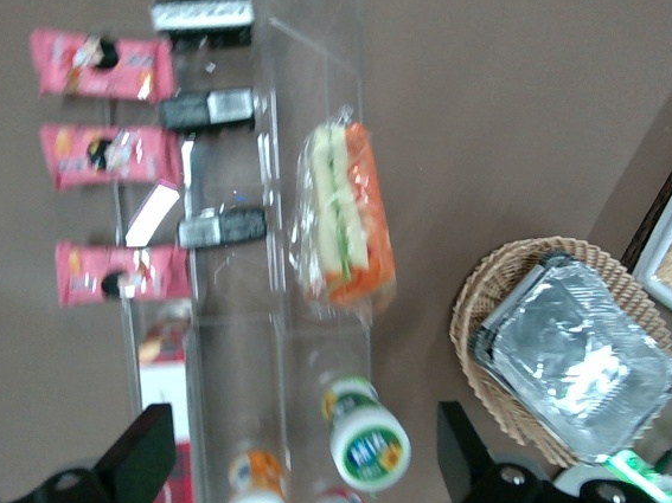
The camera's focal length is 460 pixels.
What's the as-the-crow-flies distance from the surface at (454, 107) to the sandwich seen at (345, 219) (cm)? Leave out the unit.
30.8
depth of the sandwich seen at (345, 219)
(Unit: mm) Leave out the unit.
306
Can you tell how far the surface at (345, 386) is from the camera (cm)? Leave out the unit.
38.5
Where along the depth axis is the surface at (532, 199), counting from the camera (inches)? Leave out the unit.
22.3
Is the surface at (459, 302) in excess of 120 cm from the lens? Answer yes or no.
No.
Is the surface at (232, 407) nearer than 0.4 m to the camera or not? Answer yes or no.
No.
